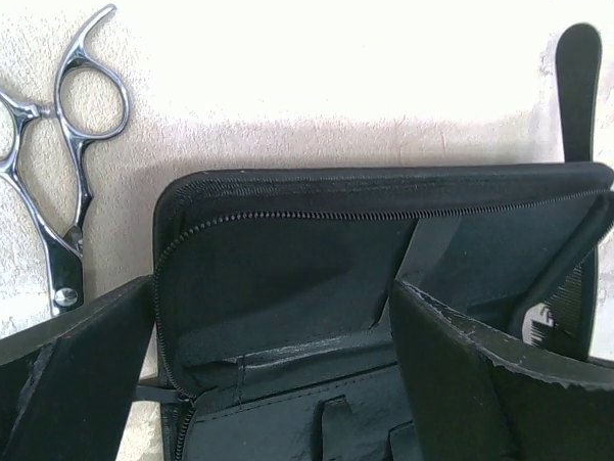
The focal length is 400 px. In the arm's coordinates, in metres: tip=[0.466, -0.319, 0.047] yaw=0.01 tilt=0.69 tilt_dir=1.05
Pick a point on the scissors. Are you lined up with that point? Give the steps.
Scissors: at (63, 251)
Going straight down, the gripper lands at: (271, 285)
Error right in the image ≈ -0.068 m
Error up in the image ≈ 0.016 m
Image right, in the arm's axes = (cos(yaw), sin(yaw)) = (cos(0.01), sin(0.01)) = (1.000, 0.010)
Image up, in the arm's axes = (-sin(yaw), cos(yaw)) = (-0.010, 1.000)
Move = error right * image right + error up * image up = -0.068 * (1.000, 0.010) + 0.016 * (-0.010, 1.000) = (-0.068, 0.015) m
New position = tip + move = (0.466, -0.319) + (-0.068, 0.015) = (0.398, -0.304) m
Length of the move = sqrt((-0.068)^2 + 0.015^2) = 0.070 m
Lined up (within 0.02 m)? 0.070 >= 0.02, so no
